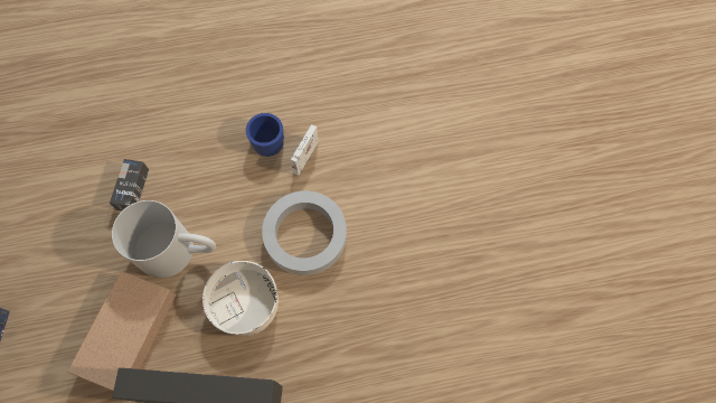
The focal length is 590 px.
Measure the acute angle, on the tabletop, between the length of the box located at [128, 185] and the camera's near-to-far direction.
7°
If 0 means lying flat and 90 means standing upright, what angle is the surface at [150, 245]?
0°
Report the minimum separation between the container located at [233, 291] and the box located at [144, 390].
5.3 centimeters
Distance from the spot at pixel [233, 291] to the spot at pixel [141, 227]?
14.8 centimeters
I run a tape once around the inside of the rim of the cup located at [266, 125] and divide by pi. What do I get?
4.1 centimeters
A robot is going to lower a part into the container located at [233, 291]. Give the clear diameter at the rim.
8.7 centimeters
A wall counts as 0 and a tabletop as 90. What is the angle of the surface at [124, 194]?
89°
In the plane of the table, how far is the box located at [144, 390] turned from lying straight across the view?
4°
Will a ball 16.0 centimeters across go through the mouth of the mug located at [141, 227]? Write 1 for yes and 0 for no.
0
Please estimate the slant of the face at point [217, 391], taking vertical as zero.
90°
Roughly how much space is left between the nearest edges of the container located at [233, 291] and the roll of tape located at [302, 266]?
1.8 centimeters
